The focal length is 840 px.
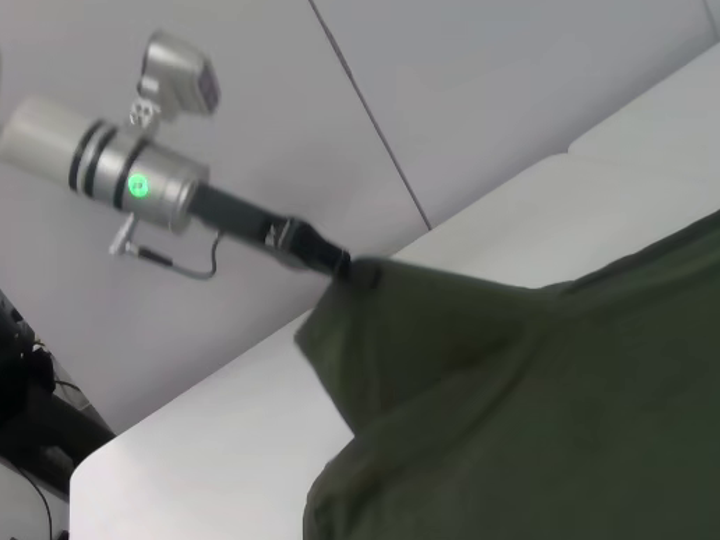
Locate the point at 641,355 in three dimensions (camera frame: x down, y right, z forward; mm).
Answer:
(51, 168, 509)

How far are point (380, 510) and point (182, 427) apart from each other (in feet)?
0.989

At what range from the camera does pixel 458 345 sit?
60.5 centimetres

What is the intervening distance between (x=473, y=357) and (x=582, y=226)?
0.177 metres

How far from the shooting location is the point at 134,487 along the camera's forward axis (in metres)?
0.708

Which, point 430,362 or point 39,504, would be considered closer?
point 430,362

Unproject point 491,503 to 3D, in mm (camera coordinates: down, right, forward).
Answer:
(130, 73, 472)

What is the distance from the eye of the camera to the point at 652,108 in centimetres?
84.1

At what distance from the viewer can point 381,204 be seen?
2.843ft

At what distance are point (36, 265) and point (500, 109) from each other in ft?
1.577

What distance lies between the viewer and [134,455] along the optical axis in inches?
29.94

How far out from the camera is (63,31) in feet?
2.421

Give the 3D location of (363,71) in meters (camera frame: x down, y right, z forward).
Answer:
(-0.193, 0.003, 0.825)

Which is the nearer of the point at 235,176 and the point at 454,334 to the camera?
the point at 454,334

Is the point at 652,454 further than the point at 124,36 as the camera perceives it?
No

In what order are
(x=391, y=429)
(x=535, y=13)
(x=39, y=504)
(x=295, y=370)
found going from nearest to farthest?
(x=391, y=429) → (x=295, y=370) → (x=535, y=13) → (x=39, y=504)

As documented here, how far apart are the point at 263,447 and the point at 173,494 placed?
0.080 m

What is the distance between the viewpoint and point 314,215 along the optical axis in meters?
0.851

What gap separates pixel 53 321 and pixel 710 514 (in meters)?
0.619

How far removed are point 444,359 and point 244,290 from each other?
0.305m

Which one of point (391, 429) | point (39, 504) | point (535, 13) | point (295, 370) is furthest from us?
point (39, 504)

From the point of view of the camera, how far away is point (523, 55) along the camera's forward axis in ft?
2.839

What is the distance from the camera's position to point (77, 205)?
78.3 centimetres
